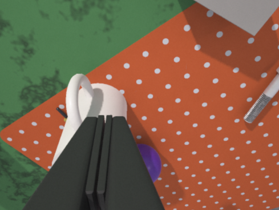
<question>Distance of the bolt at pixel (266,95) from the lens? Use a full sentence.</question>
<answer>The camera sees the bolt at pixel (266,95) at a depth of 26.7 centimetres.</answer>
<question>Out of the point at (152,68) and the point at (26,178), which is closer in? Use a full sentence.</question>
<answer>Comparing the point at (152,68) with the point at (26,178), the nearer to the camera is the point at (152,68).</answer>
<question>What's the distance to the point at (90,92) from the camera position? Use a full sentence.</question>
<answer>The image puts the point at (90,92) at a depth of 24.2 centimetres.</answer>
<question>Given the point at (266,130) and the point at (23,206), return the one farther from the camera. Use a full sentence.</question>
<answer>As for the point at (266,130) and the point at (23,206), the farther away is the point at (23,206).</answer>
